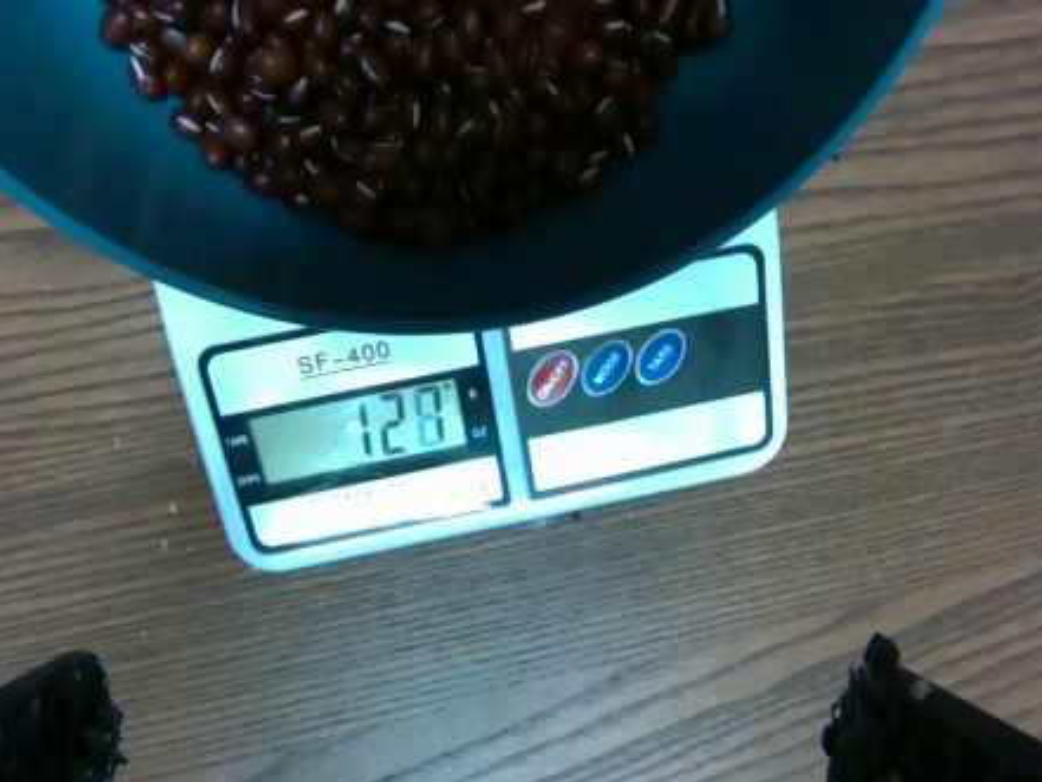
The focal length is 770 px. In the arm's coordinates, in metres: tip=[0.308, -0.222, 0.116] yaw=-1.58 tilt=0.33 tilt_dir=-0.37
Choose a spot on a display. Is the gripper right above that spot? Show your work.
Display: pixel (391, 424)
Where the gripper would land: (440, 493)
Gap right in the image ≈ -0.012 m
Gap up in the image ≈ 0.020 m
Image right, in the arm's axes = (cos(yaw), sin(yaw)) = (cos(-1.58), sin(-1.58)) = (-0.009, -1.000)
Image up, in the arm's axes = (-sin(yaw), cos(yaw)) = (1.000, -0.009)
Move = gap right · image right + gap up · image up = -0.012 · (-0.009, -1.000) + 0.020 · (1.000, -0.009) = (0.020, 0.012) m
Goal = tip + move = (0.308, -0.222) + (0.020, 0.012) = (0.328, -0.210) m
Distance to move = √(0.020² + 0.012²) = 0.023 m
Lined up (within 0.02 m)? 0.023 ≥ 0.02, so no
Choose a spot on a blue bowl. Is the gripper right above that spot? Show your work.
Blue bowl: pixel (3, 69)
Where the gripper would land: (440, 493)
Gap right in the image ≈ -0.070 m
Gap up in the image ≈ 0.084 m
Image right, in the arm's axes = (cos(yaw), sin(yaw)) = (cos(-1.58), sin(-1.58)) = (-0.009, -1.000)
Image up, in the arm's axes = (-sin(yaw), cos(yaw)) = (1.000, -0.009)
Move = gap right · image right + gap up · image up = -0.070 · (-0.009, -1.000) + 0.084 · (1.000, -0.009) = (0.085, 0.069) m
Goal = tip + move = (0.308, -0.222) + (0.085, 0.069) = (0.393, -0.153) m
Distance to move = √(0.085² + 0.069²) = 0.109 m
Lined up (within 0.02 m)? 0.109 ≥ 0.02, so no
